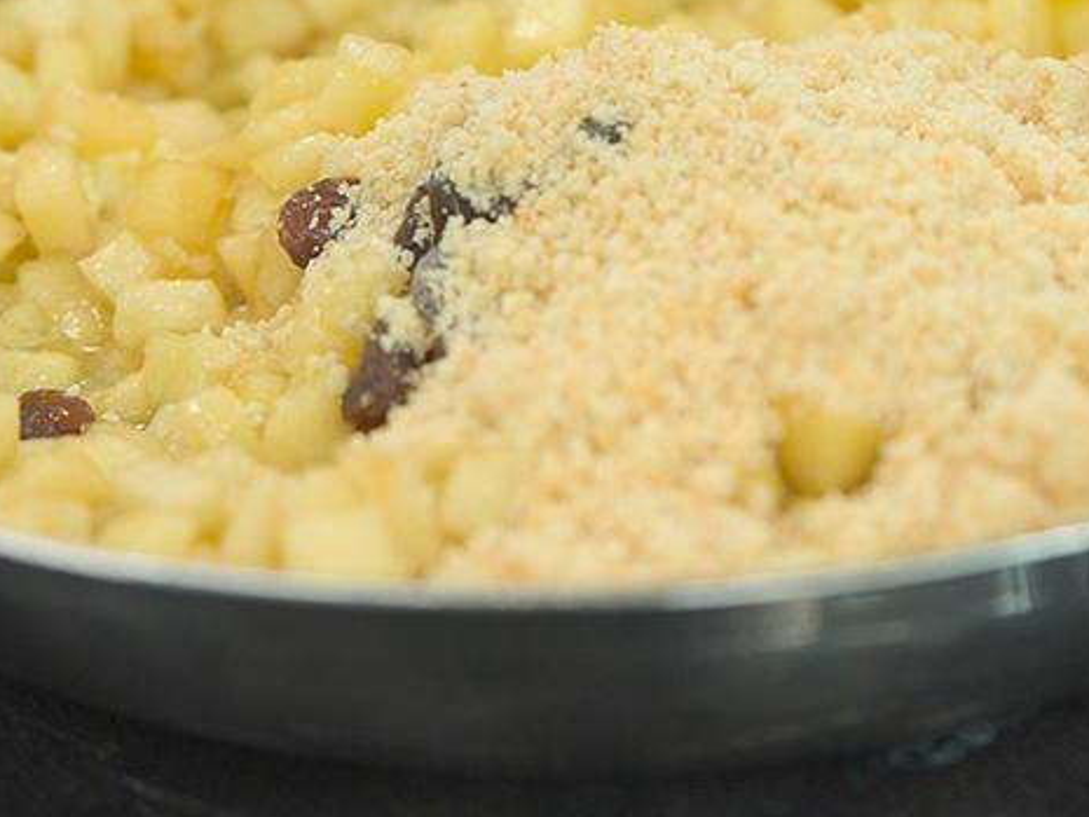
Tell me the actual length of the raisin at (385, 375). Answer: About 1.5 cm.
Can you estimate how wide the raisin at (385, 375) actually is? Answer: About 0.8 cm.
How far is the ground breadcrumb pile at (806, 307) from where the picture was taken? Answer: About 37.7 cm.
